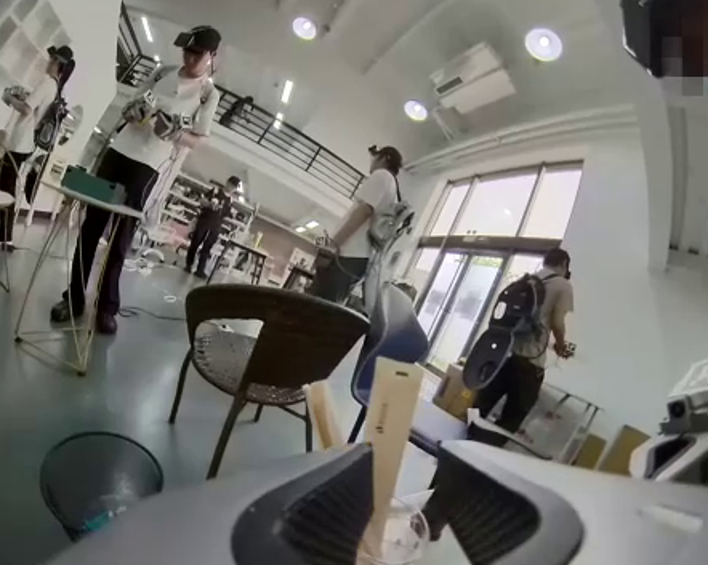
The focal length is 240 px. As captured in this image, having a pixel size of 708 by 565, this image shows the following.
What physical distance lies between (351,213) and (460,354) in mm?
3045

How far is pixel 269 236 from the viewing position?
5.54 m

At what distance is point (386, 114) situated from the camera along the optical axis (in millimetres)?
5227

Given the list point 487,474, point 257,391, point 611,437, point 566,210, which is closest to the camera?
point 487,474

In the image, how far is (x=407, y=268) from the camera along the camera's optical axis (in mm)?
5528

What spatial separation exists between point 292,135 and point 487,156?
415.9 cm

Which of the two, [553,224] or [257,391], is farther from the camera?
[553,224]

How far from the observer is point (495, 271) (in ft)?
11.79

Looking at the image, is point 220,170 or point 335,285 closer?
point 335,285

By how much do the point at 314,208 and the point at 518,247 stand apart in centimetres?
432.7

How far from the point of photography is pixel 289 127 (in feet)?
16.26

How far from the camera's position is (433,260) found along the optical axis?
4.95 metres

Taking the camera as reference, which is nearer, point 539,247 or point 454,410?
point 454,410

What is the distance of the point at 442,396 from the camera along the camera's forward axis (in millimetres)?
2330

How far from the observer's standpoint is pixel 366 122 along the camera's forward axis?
5.27 m

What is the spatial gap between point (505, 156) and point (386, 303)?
4968 millimetres

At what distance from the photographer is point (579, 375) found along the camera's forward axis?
1679 mm

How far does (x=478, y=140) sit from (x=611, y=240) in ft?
10.78

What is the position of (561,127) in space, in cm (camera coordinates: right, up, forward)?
(306.8, 268.2, 275.4)

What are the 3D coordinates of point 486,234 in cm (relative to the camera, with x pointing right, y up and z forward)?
(236.0, 95.9, 402.7)

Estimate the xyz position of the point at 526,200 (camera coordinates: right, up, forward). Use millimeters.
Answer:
(2890, 1559, 3544)

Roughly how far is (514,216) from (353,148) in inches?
152.61

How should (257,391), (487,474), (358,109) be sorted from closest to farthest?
(487,474)
(257,391)
(358,109)
